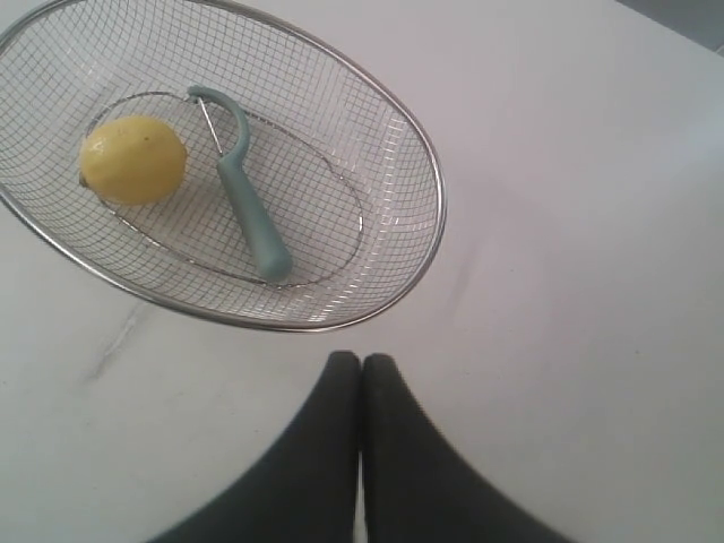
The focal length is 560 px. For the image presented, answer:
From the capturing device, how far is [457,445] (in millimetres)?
386

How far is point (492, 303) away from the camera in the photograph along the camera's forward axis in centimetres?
42.9

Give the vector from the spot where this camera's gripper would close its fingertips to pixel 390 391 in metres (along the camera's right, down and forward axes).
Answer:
(0.006, -0.007, -0.023)

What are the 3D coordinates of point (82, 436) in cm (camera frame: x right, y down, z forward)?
(-17.2, 11.6, 34.7)

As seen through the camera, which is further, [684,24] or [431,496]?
[684,24]

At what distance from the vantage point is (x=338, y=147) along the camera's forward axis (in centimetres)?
44.0

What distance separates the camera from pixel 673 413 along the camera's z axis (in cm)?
42.2

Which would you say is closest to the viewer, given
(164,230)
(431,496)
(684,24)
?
(431,496)

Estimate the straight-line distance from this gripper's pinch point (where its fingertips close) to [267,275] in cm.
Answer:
26.8

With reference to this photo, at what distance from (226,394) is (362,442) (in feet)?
0.964

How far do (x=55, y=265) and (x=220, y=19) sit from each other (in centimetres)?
20.7

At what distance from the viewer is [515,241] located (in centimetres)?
45.1

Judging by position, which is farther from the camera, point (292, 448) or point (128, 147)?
point (128, 147)

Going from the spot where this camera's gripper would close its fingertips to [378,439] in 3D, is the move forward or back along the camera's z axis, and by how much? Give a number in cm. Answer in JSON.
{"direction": "back", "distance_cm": 3.7}

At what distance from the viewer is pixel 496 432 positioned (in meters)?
0.394

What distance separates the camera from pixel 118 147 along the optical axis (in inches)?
13.80

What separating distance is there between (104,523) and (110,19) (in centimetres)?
33.1

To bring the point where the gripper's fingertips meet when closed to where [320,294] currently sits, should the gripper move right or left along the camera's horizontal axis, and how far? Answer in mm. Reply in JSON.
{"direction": "left", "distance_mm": 28}

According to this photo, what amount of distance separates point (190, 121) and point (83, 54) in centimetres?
8.4

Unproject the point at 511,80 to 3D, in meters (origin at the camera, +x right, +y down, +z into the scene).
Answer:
(0.137, -0.152, 0.511)

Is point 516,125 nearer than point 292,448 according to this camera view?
No

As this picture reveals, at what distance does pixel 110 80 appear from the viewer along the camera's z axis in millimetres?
421

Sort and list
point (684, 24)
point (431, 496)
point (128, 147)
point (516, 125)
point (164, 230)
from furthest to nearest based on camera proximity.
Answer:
point (684, 24)
point (516, 125)
point (164, 230)
point (128, 147)
point (431, 496)

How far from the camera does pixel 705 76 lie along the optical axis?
1.822ft

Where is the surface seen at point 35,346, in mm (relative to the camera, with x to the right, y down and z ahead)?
(-209, 64, 361)

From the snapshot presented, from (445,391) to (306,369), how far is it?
100 mm
